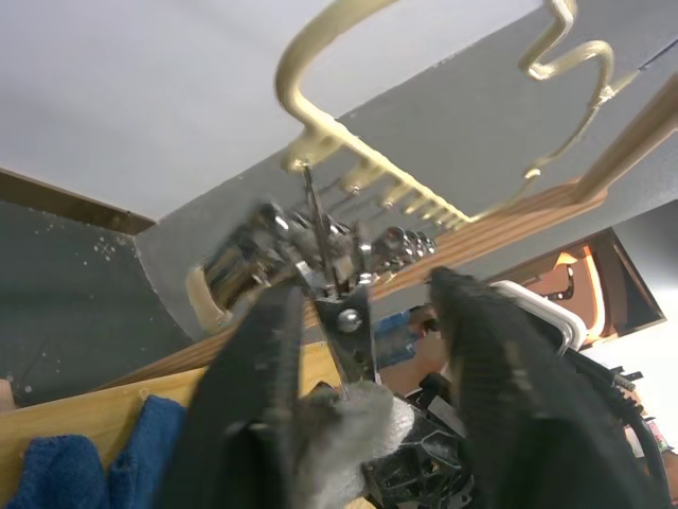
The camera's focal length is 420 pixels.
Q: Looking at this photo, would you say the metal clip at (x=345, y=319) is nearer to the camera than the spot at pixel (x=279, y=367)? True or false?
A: False.
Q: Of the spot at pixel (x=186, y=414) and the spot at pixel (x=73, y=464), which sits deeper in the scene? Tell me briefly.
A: The spot at pixel (x=73, y=464) is deeper.
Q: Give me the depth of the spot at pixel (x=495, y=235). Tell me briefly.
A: Approximately 20.0 inches.
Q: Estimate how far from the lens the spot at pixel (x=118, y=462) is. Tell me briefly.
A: I'd estimate 9.8 inches.
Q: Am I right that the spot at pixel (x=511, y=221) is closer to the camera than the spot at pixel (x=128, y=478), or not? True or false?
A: False.
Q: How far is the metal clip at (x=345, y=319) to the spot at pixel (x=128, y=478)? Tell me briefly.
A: I'd say 7.9 inches.
